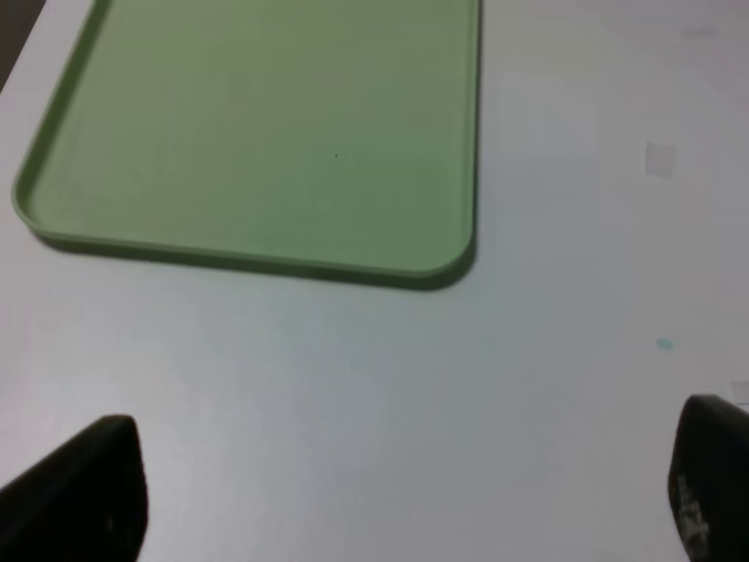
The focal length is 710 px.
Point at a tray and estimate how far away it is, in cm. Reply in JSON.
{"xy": [256, 128], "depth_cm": 45.3}
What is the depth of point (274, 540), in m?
0.330
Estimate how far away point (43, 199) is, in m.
0.416
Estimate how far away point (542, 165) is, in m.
0.456
